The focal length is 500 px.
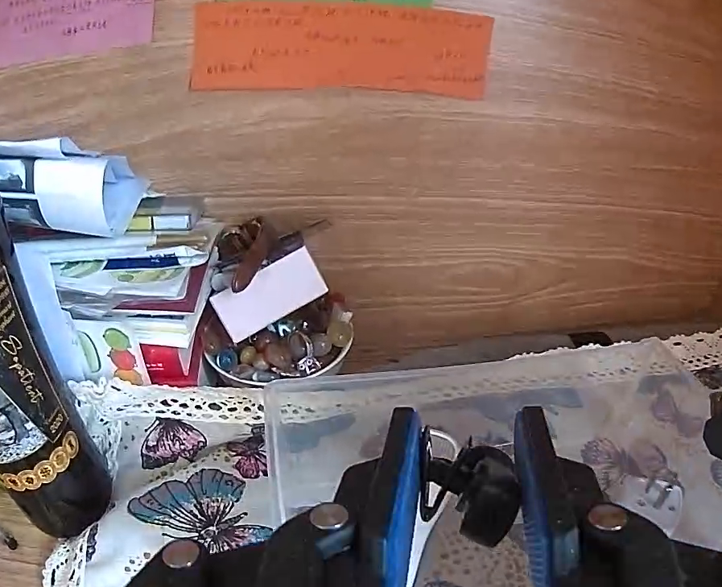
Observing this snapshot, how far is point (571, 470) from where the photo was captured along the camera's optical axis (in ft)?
0.280

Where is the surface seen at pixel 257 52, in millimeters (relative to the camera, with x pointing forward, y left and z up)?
(301, 76, 159)

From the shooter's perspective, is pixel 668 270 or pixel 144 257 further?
pixel 668 270

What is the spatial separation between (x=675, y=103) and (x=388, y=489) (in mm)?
411

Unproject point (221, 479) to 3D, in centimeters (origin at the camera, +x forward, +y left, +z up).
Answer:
(27.4, 8.7, -10.8)

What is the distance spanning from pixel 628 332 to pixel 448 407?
0.203 metres

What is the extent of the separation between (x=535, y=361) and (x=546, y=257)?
3.91 inches

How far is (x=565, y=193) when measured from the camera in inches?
14.85

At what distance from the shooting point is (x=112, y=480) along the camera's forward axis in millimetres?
278

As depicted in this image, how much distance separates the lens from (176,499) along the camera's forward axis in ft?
0.837

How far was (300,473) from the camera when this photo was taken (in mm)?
288

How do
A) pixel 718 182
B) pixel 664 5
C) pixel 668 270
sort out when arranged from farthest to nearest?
pixel 668 270
pixel 718 182
pixel 664 5

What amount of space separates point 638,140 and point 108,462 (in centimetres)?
47.3

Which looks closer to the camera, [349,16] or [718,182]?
[349,16]

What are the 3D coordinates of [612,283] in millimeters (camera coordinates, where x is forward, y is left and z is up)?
(429, -238, 10)

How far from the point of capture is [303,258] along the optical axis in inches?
12.12

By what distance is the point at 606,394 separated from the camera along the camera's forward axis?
1.135 feet

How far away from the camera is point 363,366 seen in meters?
0.430

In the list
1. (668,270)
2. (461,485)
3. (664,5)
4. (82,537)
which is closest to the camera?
(461,485)

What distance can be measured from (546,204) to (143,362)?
32.2 cm

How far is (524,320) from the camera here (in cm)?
43.5

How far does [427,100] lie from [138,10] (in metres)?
0.217

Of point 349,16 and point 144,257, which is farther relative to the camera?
point 349,16
